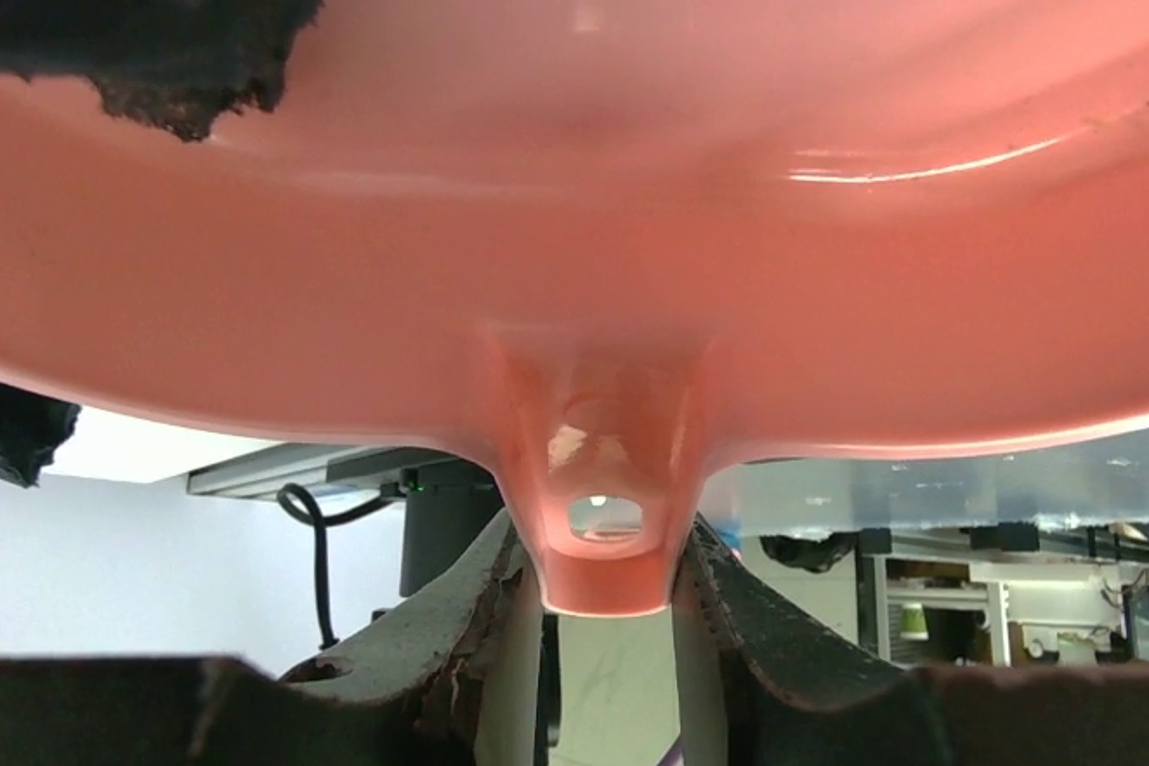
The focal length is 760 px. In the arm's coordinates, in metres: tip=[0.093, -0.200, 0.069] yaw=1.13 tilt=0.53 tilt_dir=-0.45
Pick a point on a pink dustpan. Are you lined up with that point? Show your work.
Pink dustpan: at (630, 244)
Where the gripper would land: (612, 320)
Gap right in the image: about 0.004 m
Gap up in the image: about 0.056 m
Image right, in the arm's axes = (cos(yaw), sin(yaw)) = (cos(1.13), sin(1.13)) = (0.427, 0.904)
Image up, in the arm's axes = (-sin(yaw), cos(yaw)) = (-0.904, 0.427)
Move = gap right * image right + gap up * image up = 0.004 * (0.427, 0.904) + 0.056 * (-0.904, 0.427) = (-0.049, 0.028) m
Target = tip + move = (0.093, -0.200) + (-0.049, 0.028) = (0.044, -0.172) m
Length of the move = sqrt((-0.049)^2 + 0.028^2) = 0.056 m
Lined up (within 0.02 m)? 0.056 >= 0.02, so no
